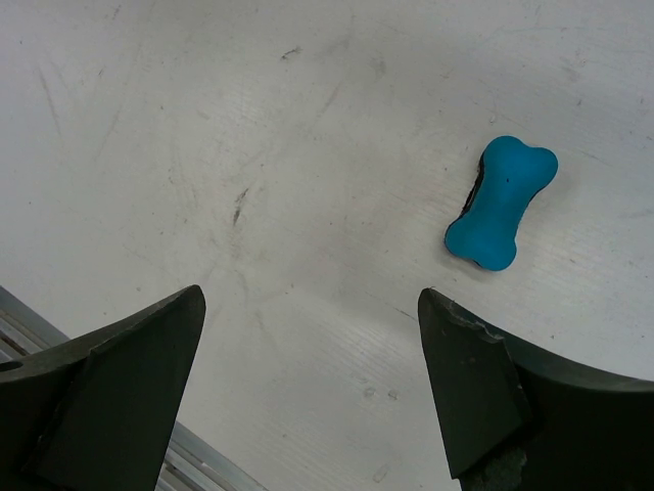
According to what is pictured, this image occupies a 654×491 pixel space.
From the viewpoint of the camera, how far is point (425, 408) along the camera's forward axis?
249mm

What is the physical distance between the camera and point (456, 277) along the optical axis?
245 mm

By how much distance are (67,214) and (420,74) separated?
0.294 metres

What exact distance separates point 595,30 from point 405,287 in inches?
7.25

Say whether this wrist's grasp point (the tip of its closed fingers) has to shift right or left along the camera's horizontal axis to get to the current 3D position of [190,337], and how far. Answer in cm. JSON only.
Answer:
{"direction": "left", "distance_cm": 4.0}

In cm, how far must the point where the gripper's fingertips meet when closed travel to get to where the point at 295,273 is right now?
12.4

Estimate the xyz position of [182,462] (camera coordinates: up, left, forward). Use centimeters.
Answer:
(-15.8, 10.9, 29.7)

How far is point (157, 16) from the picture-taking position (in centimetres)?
30.5

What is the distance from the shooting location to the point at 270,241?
278mm

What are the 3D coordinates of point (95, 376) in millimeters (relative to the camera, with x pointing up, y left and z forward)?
(-25, 47, 80)

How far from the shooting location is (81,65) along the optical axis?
0.324 meters

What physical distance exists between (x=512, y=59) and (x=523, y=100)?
2.6 centimetres

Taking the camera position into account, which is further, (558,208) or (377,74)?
(377,74)

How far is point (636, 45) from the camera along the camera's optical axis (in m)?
0.221

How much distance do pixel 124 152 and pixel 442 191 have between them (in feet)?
0.798

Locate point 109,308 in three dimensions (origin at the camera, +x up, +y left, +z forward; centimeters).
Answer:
(-4.5, 17.2, 31.4)

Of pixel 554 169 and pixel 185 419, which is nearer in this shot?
pixel 554 169

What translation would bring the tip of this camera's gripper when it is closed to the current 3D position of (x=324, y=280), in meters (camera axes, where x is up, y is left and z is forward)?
(-0.003, -0.004, 0.118)

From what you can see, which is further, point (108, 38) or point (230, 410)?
point (108, 38)

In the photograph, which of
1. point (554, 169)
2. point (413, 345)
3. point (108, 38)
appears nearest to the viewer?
point (554, 169)

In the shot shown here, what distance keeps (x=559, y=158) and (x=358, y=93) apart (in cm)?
12.9

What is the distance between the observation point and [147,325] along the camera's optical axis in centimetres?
10.4

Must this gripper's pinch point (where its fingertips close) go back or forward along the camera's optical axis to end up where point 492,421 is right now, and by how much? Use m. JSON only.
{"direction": "back", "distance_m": 0.065}

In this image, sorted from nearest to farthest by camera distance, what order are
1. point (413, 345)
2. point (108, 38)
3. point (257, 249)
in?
point (413, 345)
point (257, 249)
point (108, 38)

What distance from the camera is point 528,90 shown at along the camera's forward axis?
9.26 inches

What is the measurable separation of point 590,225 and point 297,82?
0.204m

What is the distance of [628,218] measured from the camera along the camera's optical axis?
0.221 metres
